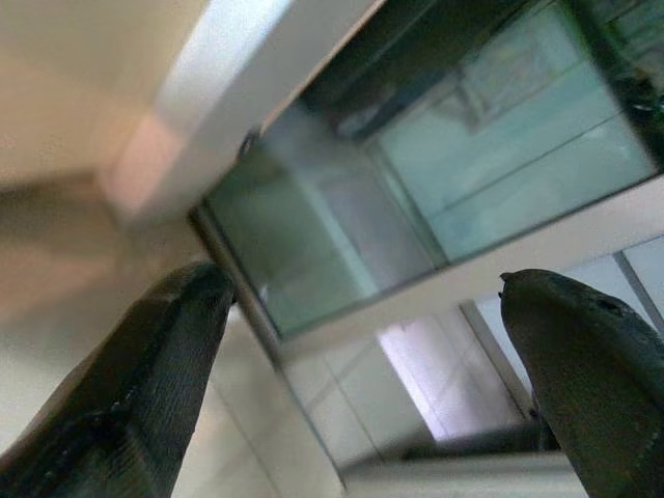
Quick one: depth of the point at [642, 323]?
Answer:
Depth: 2.8 inches.
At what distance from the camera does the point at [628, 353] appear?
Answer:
2.5 inches, roughly.
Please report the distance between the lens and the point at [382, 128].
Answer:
32.2 inches from the camera.
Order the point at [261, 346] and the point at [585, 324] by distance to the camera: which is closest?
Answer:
Closer: the point at [585, 324]
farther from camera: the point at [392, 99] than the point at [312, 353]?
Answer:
No
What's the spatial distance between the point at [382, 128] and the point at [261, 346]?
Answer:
Estimated: 22.5 inches.
